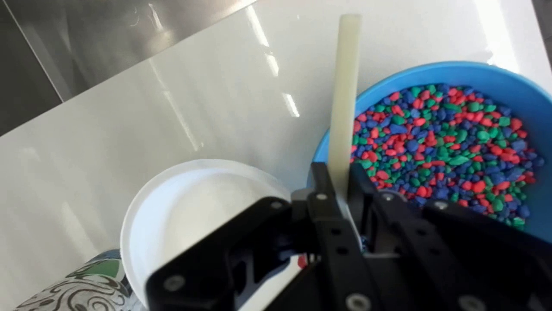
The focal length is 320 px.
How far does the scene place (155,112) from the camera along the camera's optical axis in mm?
275

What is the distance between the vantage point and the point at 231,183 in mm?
281

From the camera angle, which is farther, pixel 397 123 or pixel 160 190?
pixel 160 190

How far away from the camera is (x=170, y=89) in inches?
10.59

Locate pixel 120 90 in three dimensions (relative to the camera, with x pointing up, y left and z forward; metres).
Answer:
(0.056, 0.136, 0.272)

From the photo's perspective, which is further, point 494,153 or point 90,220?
point 90,220

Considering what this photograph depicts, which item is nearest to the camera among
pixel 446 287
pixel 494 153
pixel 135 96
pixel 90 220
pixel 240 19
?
pixel 446 287

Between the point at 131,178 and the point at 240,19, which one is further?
the point at 131,178

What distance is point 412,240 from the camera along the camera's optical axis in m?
0.094

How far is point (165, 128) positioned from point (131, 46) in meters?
0.225

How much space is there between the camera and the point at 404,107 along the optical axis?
0.219m

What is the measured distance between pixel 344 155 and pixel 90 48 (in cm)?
43.1

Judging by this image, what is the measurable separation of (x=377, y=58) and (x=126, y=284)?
273 mm

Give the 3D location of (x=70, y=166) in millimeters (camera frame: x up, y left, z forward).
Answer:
(-9, 192, 292)

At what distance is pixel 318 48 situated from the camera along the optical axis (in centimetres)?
25.3

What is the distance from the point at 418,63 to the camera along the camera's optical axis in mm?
251

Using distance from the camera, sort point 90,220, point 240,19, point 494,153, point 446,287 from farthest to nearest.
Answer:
point 90,220 → point 240,19 → point 494,153 → point 446,287

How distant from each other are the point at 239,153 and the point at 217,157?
0.068 ft

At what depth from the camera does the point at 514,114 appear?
214 mm

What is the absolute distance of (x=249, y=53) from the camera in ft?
0.846

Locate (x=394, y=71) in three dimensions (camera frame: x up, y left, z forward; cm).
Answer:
(6.8, -9.3, 25.3)

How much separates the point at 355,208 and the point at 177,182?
0.155 m

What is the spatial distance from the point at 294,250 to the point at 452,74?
0.155 metres
